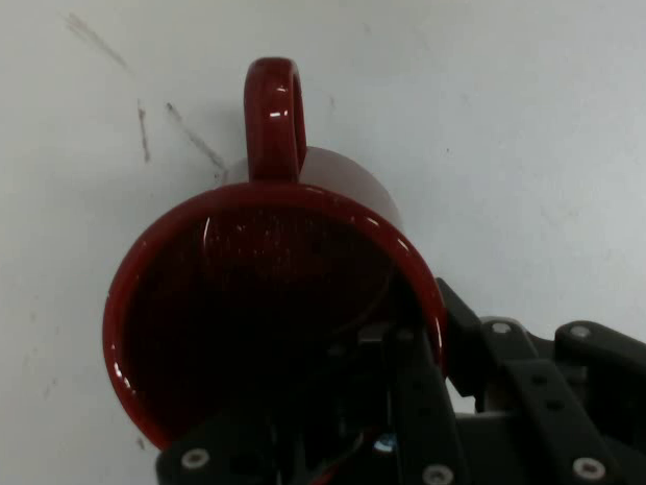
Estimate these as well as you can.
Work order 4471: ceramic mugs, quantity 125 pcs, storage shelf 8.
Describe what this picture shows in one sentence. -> A shiny dark red mug is seen from above on a scuffed white surface, with a black gripper at its rim.
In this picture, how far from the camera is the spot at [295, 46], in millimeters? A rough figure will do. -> 293 mm
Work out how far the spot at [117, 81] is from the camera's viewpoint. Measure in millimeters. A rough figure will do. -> 303 mm
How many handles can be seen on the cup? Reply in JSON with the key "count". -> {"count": 1}
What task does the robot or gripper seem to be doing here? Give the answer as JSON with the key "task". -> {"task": "gripping a mug by its rim"}
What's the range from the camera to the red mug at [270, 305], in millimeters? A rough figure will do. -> 239 mm
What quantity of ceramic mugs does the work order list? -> The work order lists 125 pcs of ceramic mugs.
